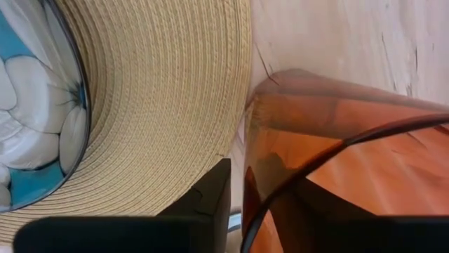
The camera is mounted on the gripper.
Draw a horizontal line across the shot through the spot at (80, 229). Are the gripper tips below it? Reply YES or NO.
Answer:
NO
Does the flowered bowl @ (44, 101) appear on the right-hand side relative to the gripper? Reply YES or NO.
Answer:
NO
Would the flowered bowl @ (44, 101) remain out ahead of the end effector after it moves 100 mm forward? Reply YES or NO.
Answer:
NO
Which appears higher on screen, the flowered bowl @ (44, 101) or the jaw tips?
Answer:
the flowered bowl @ (44, 101)
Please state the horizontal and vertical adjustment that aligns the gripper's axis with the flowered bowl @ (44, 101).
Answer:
left 131 mm, up 20 mm
